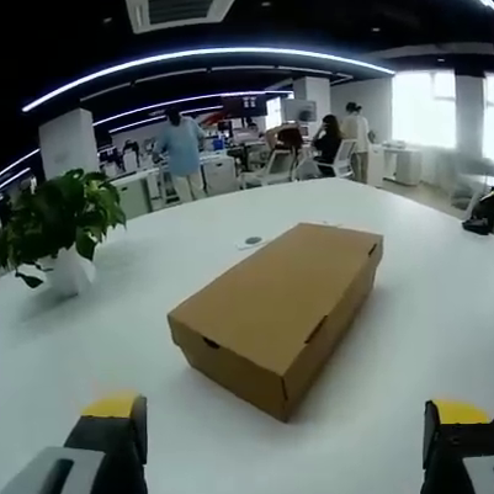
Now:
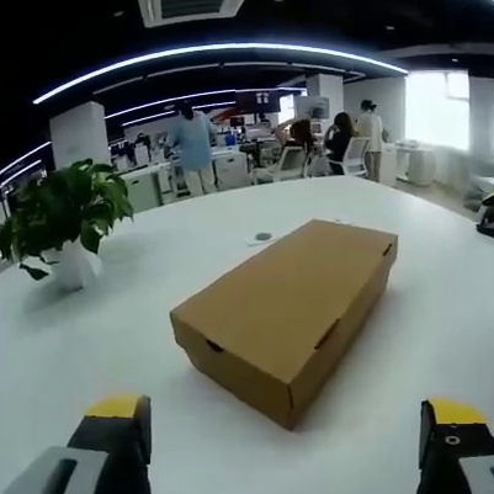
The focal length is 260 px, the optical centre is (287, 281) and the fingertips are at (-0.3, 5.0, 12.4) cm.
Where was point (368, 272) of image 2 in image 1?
[354, 272]
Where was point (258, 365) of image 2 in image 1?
[253, 359]
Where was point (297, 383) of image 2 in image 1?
[290, 376]
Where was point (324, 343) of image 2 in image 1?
[314, 337]
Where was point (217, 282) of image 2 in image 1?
[210, 285]
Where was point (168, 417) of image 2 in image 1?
[164, 416]
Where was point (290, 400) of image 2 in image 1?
[283, 393]
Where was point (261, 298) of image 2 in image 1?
[253, 298]
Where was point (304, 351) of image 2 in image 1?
[295, 345]
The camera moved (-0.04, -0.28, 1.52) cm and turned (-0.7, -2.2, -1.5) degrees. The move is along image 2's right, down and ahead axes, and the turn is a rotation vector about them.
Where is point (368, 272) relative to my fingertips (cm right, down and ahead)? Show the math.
In image 1: (354, 272)
Lens distortion: small
Without the rotation = (354, 272) rotated by (0.7, 2.2, 1.5) degrees = (365, 271)
Parallax in x = 365 - 368 = -3 px, too small to triangulate
Estimated depth: about 29.0 cm
Right of the camera: about 9.5 cm
Down from the camera: about -1.0 cm
From the fingertips = (right, down, depth) - fingertips = (9.5, -1.0, 29.0) - (-0.3, 5.0, 12.4) = (9.8, -6.0, 16.6) cm
Would closing now pinch that exact spot? no
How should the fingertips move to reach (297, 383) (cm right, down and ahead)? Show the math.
In image 1: (290, 376)
Lens distortion: too large to triangulate
Estimated depth: about 18.8 cm
Right of the camera: about 0.8 cm
Down from the camera: about 7.8 cm
From the fingertips = (right, down, depth) - fingertips = (0.8, 7.8, 18.8) - (-0.3, 5.0, 12.4) = (1.1, 2.8, 6.4) cm
Would closing now pinch that exact spot? no
